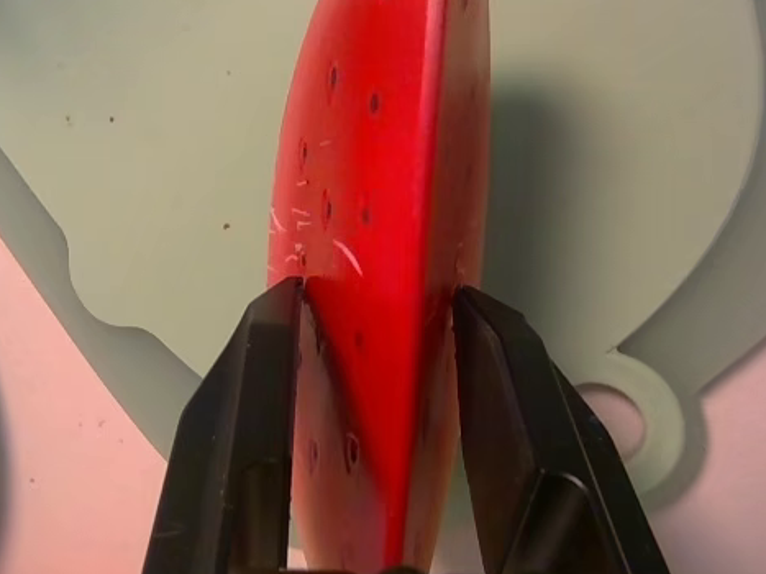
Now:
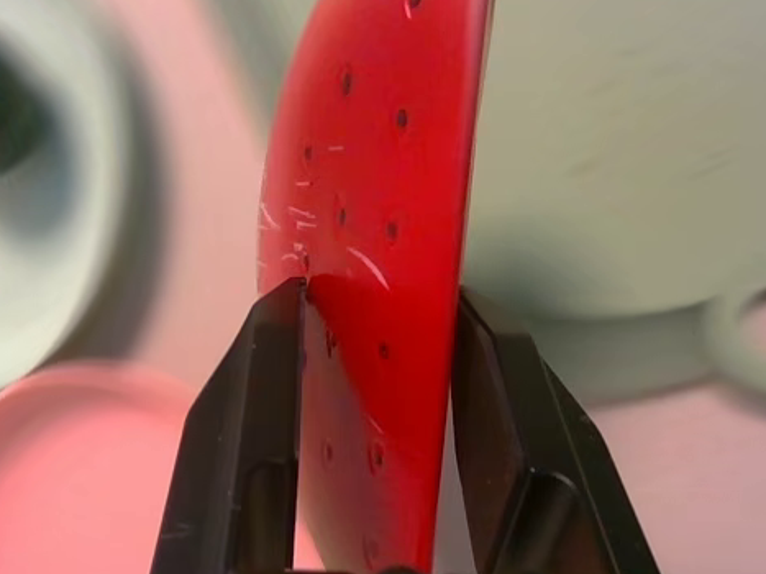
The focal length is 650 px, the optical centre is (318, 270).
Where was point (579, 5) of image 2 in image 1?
hidden
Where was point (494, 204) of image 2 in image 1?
hidden
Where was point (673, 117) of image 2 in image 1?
hidden
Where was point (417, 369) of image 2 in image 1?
on the gripper
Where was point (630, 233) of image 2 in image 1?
hidden
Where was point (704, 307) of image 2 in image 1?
hidden
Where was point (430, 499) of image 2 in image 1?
on the gripper
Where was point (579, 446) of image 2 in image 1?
on the gripper
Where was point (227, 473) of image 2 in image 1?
on the gripper
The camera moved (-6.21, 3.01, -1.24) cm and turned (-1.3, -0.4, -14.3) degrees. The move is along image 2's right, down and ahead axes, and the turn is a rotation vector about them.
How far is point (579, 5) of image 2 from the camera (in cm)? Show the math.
Match in image 1: hidden, so can't triangulate
Depth ≈ 17.5 cm
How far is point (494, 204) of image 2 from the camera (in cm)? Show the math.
Match in image 1: hidden, so can't triangulate
Depth ≈ 19.2 cm
